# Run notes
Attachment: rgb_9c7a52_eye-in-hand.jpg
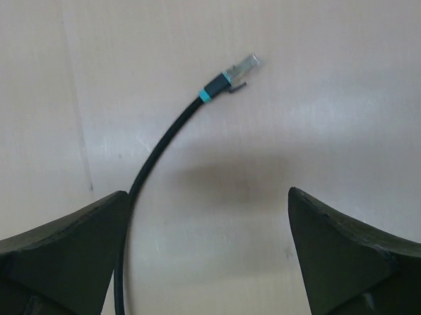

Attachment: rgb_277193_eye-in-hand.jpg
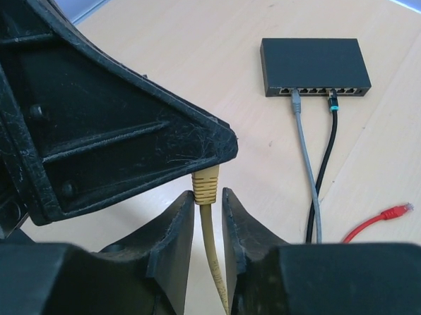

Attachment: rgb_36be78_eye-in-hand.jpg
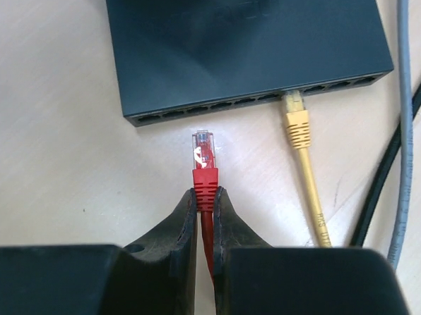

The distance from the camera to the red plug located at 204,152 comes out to 14.5 cm.
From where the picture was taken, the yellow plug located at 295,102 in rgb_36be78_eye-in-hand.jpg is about 16.7 cm away.
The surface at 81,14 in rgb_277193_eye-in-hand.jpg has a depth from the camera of 54.3 cm.
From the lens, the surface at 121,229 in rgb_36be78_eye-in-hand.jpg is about 17.0 cm away.
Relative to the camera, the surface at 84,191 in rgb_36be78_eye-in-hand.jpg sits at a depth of 17.3 cm.
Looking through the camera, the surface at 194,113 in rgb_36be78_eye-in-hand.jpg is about 17.5 cm away.
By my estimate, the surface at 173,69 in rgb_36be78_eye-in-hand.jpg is 16.0 cm from the camera.
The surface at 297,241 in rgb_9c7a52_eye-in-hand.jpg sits 12.9 cm from the camera.
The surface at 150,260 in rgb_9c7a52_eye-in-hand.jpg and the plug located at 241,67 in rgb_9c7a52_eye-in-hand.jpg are 15.5 cm apart.
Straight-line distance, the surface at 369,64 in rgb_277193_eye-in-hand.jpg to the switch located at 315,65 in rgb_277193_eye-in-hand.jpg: 11.2 cm.
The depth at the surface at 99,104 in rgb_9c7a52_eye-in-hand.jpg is 20.1 cm.
